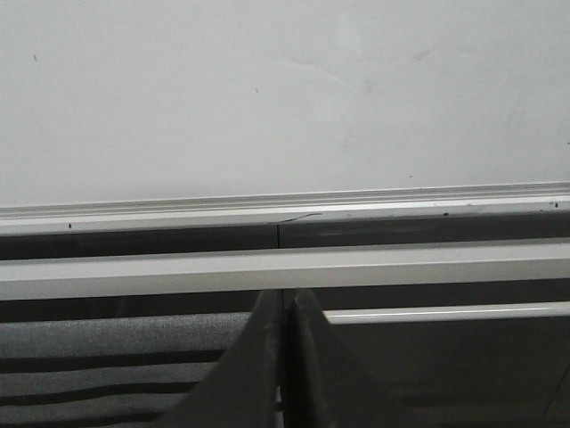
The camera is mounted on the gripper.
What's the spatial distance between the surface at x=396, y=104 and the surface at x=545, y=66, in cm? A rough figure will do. 7 centimeters
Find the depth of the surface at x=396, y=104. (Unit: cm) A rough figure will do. 21 centimeters
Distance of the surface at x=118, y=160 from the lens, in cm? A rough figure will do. 23 centimeters
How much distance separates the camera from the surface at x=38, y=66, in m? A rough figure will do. 0.21 meters
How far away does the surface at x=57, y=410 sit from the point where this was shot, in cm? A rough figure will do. 35 centimeters
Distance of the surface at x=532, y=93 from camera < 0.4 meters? yes
